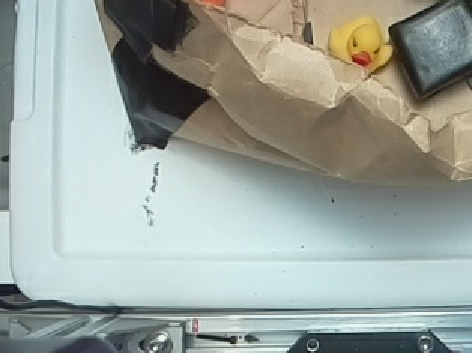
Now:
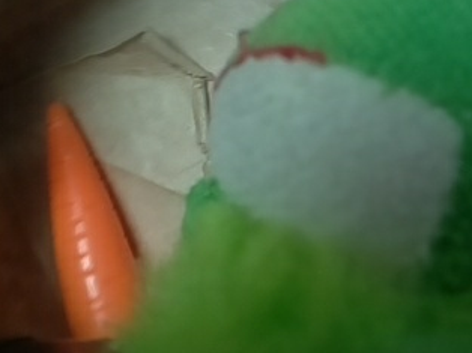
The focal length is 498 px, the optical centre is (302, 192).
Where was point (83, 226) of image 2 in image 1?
out of view
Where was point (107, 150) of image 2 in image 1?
out of view
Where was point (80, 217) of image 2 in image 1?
out of view
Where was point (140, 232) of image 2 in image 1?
out of view
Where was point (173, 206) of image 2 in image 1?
out of view
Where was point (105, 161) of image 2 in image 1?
out of view
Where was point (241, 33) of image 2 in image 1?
out of view
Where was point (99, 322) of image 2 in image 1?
hidden
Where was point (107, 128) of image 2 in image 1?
out of view
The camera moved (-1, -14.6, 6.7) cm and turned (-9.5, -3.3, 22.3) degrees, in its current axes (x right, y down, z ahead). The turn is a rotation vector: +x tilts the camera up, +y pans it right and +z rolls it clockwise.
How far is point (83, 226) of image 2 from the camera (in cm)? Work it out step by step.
In image 1: out of view, so can't triangulate
Depth ≈ 17.3 cm
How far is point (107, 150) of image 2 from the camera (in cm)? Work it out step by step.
In image 1: out of view, so can't triangulate
Depth ≈ 18.2 cm
